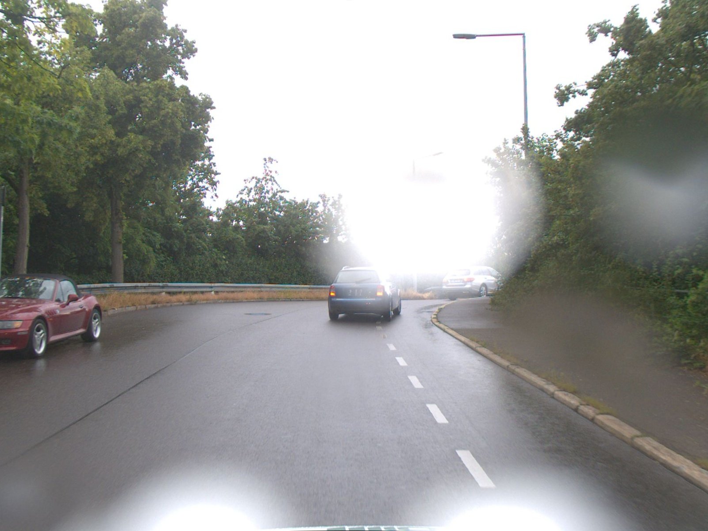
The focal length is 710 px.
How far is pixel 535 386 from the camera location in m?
8.88

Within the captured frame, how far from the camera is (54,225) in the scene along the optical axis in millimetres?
26426

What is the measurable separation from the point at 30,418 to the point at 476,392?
495 cm

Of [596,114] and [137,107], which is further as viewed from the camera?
[137,107]

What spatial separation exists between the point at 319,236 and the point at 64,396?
32.4 metres

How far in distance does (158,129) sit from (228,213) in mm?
14202

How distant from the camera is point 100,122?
1898cm

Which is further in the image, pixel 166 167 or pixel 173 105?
pixel 166 167

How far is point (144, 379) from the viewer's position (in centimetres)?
950

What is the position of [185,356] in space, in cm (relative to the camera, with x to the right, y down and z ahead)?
(-277, 143, 1170)

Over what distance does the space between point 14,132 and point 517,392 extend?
1123cm

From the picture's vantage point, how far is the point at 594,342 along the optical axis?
13119 mm

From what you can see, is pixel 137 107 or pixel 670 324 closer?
pixel 670 324

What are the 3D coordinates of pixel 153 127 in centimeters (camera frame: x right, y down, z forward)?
(-629, -413, 2229)

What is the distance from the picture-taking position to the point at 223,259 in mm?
35349

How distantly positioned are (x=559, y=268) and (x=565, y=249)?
3.77 ft

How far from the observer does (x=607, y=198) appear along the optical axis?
1374 centimetres

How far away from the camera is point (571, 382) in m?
8.50

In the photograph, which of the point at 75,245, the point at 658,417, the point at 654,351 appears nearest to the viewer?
the point at 658,417

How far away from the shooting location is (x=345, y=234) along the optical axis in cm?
4400

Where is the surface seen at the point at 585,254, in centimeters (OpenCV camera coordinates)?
(501, -23, 1551)

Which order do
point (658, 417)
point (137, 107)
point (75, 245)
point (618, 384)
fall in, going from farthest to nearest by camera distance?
point (75, 245) > point (137, 107) > point (618, 384) > point (658, 417)

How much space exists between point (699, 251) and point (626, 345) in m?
1.87
